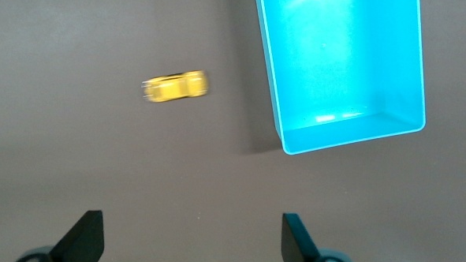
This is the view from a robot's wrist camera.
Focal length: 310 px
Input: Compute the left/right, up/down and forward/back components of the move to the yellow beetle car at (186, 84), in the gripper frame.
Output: 4.0 cm left, then 5.5 cm up, then 41.7 cm forward
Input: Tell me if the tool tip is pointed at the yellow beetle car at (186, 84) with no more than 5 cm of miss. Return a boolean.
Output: False
